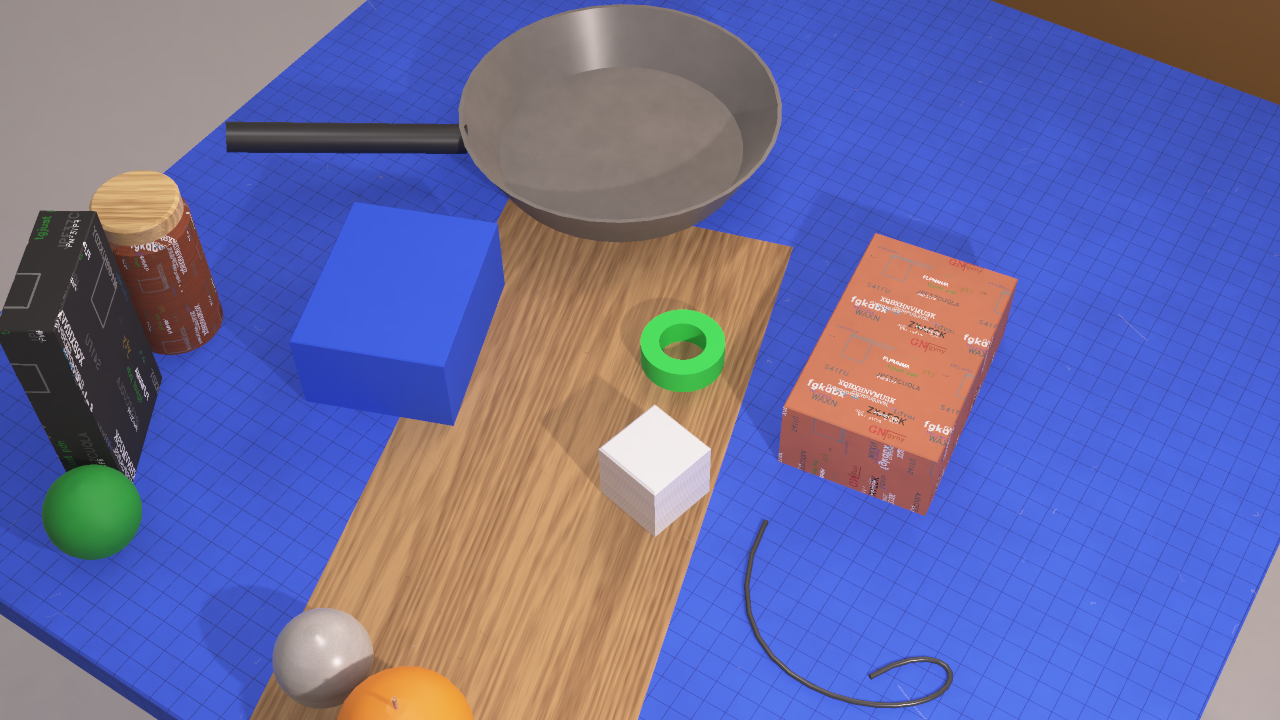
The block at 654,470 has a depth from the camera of 95.3 centimeters.
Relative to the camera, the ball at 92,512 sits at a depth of 93.5 centimeters.
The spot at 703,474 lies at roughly 97.8 centimeters from the camera.
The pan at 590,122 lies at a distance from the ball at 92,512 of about 48.7 centimeters.
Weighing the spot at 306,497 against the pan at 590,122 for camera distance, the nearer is the spot at 306,497.
